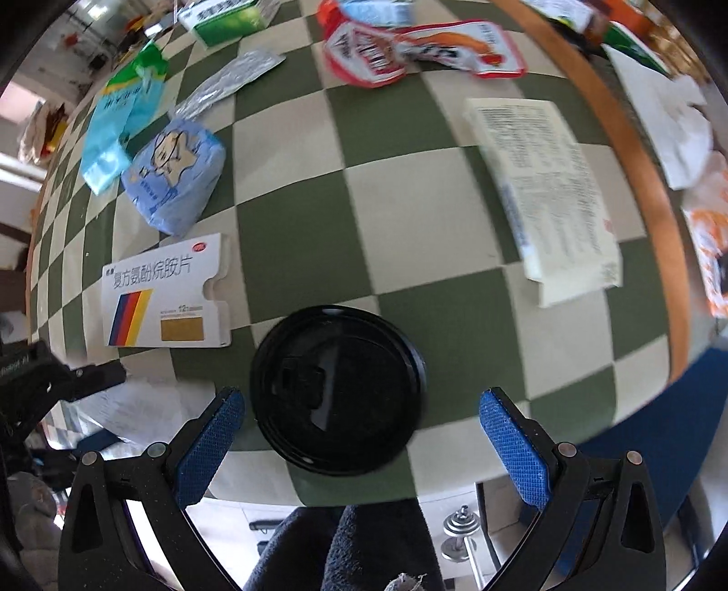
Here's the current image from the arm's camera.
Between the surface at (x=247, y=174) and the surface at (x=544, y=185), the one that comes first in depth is the surface at (x=544, y=185).
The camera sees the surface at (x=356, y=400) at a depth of 5.8 inches.
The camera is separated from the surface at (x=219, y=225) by 6.5 inches.
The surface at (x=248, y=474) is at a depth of 6.1 inches.
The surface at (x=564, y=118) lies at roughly 5.5 inches from the camera.
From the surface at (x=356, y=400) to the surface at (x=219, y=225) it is 5.6 inches.
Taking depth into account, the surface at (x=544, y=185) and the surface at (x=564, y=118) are 3.6 inches apart.
